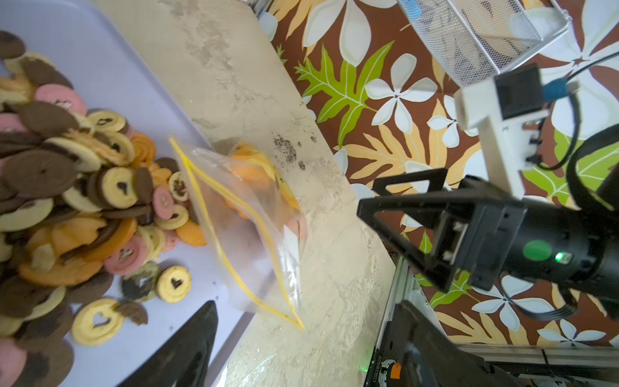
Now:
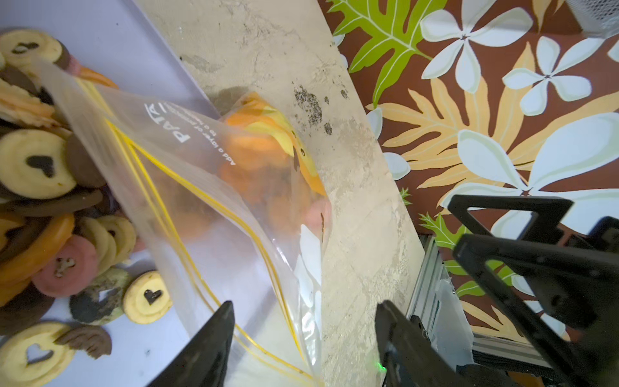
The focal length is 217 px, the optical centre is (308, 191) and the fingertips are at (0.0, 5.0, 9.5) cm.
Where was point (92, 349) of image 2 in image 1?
[136, 318]
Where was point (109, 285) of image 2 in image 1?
[146, 275]
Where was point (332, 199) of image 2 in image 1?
[308, 219]
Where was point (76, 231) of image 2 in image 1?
[136, 230]
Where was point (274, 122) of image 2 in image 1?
[261, 159]
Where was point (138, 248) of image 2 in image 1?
[166, 249]
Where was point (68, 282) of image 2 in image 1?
[128, 265]
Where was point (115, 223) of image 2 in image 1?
[153, 230]
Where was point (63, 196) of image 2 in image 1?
[130, 207]
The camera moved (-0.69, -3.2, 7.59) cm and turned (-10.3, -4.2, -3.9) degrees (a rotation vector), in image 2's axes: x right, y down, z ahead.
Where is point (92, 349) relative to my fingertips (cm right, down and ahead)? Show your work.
Same point in image 1: (136, 318)
Lens distortion: small
Without the rotation = (136, 318) rotated by (10.3, 4.2, 3.9) degrees = (166, 256)
Disparity in y = 256 - 349 = -93 px
Pixels from centre = 256 - 191 = 65 px
Depth = (focal length · move down - pixels from centre · move ahead) / disparity = (217 · (-3.2) - 65 · 7.59) / (-93) = (-694.4 - 493.35) / (-93) = -1187.75 / (-93) = 12.8 cm
Right of the camera ≈ -12.8 cm
Down from the camera ≈ 8.8 cm
Offset = (right, down, depth) - fingertips = (-12.8, 8.8, 12.8) - (0.0, 5.0, 9.5) = (-12.8, 3.8, 3.3) cm
Between the fingers? no
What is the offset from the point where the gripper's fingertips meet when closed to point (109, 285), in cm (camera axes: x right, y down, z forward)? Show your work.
Same point in image 1: (146, 275)
Lens distortion: small
Without the rotation = (146, 275) rotated by (10.3, 4.2, 3.9) degrees = (172, 220)
Disparity in y = 220 - 285 = -65 px
Pixels from centre = 220 - 191 = 29 px
Depth = (focal length · move down - pixels from centre · move ahead) / disparity = (217 · (-3.2) - 29 · 7.59) / (-65) = (-694.4 - 220.11) / (-65) = -914.51 / (-65) = 14.1 cm
Right of the camera ≈ -12.9 cm
Down from the camera ≈ 5.7 cm
Offset = (right, down, depth) - fingertips = (-12.9, 5.7, 14.1) - (0.0, 5.0, 9.5) = (-12.9, 0.7, 4.6) cm
Between the fingers? no
